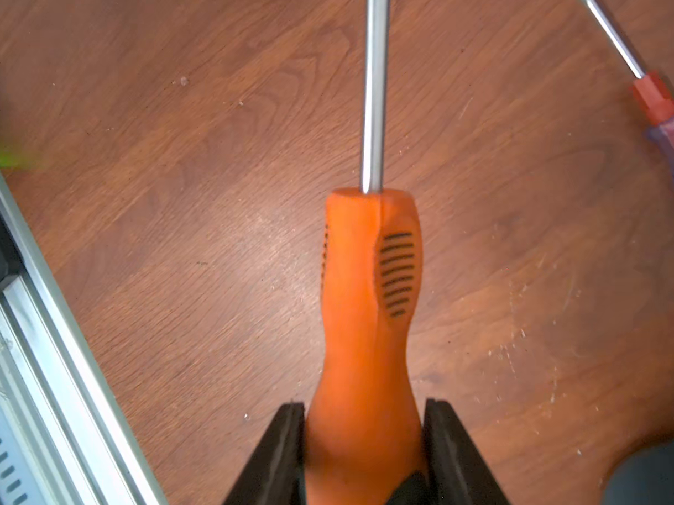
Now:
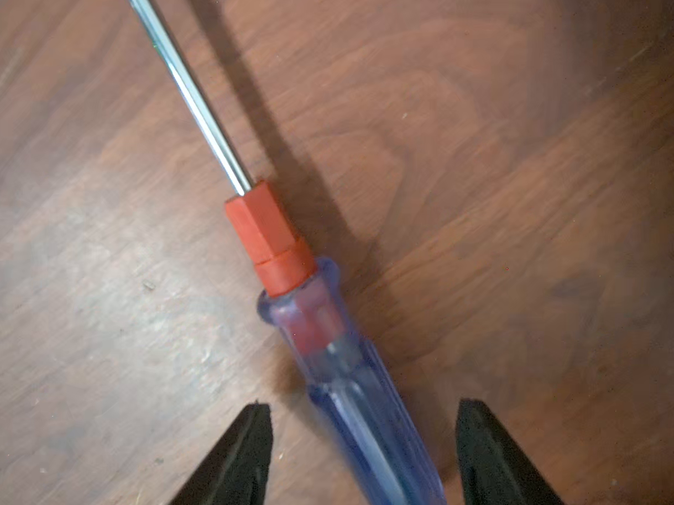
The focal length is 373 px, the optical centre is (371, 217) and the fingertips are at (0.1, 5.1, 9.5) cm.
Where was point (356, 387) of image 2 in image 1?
out of view
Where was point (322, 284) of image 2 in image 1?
out of view
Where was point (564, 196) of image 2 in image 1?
out of view
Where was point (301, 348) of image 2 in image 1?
out of view
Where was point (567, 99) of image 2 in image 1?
out of view
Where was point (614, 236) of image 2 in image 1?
out of view
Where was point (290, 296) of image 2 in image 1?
[665, 123]
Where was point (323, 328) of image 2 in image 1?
out of view
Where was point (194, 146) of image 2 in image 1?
[603, 63]
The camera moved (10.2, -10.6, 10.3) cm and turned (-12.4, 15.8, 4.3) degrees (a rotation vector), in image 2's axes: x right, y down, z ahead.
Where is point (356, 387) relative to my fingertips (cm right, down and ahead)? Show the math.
Same point in image 1: out of view, so can't triangulate
Depth ≈ 9.0 cm
Right of the camera ≈ -0.4 cm
Down from the camera ≈ 3.9 cm
Offset = (right, down, depth) - fingertips = (-0.4, 3.9, 9.0) - (0.1, 5.1, 9.5) = (-0.5, -1.2, -0.5) cm
Between the fingers? maybe
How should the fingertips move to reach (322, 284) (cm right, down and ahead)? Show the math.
Same point in image 1: out of view, so can't triangulate
Depth ≈ 9.0 cm
Right of the camera = (x - centre x) × depth / focal length = (322 - 371) × 9.0 / 373 = -1.2 cm
Down from the camera = (y - centre y) × depth / focal length = (284 - 217) × 9.0 / 373 = 1.6 cm
Offset = (right, down, depth) - fingertips = (-1.2, 1.6, 9.0) - (0.1, 5.1, 9.5) = (-1.3, -3.5, -0.5) cm
Between the fingers? no
